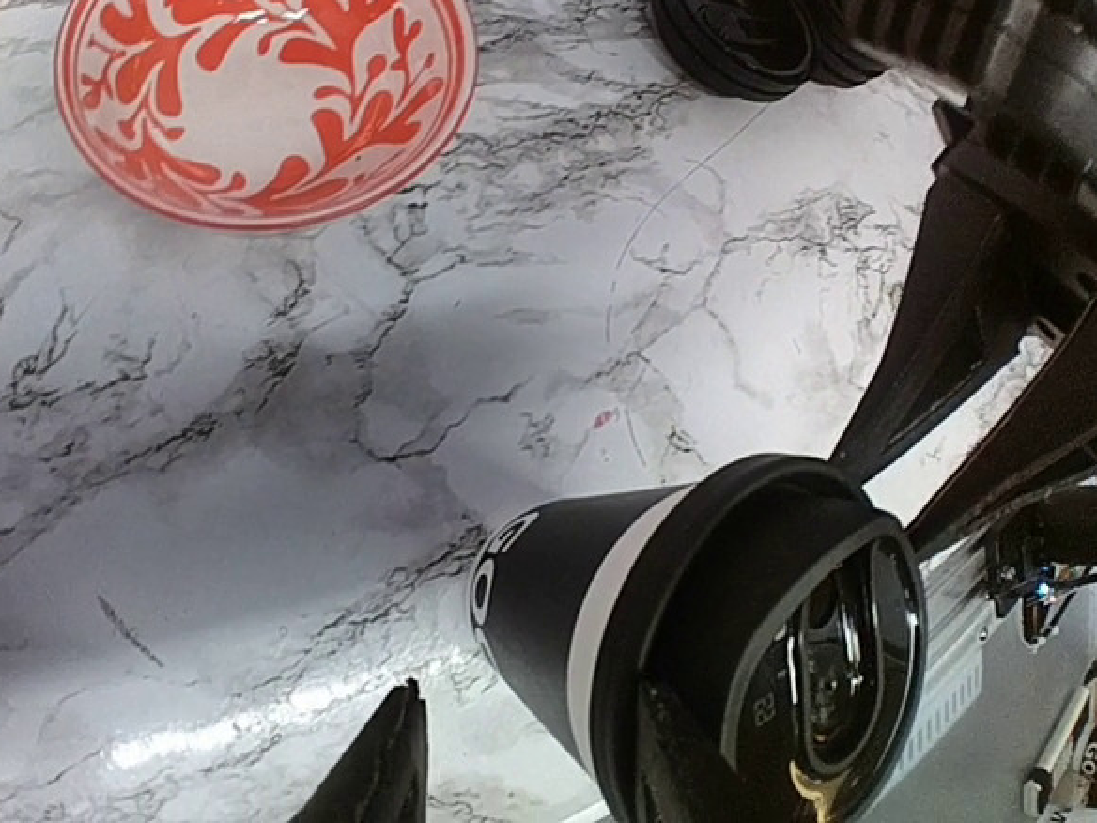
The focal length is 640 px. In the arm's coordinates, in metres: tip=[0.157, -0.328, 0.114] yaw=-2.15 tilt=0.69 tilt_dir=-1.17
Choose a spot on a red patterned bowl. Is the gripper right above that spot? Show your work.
Red patterned bowl: pixel (263, 76)
Where the gripper would land: (390, 593)
Error right in the image ≈ -0.050 m
Error up in the image ≈ 0.164 m
Image right, in the arm's axes = (cos(yaw), sin(yaw)) = (cos(-2.15), sin(-2.15)) = (-0.547, -0.837)
Image up, in the arm's axes = (-sin(yaw), cos(yaw)) = (0.837, -0.547)
Move = error right × image right + error up × image up = -0.050 × (-0.547, -0.837) + 0.164 × (0.837, -0.547) = (0.165, -0.048) m
Target = tip + move = (0.157, -0.328) + (0.165, -0.048) = (0.322, -0.376) m
Length of the move = √(0.165² + (-0.048)²) = 0.172 m
Lined up (within 0.02 m)? 0.172 ≥ 0.02, so no
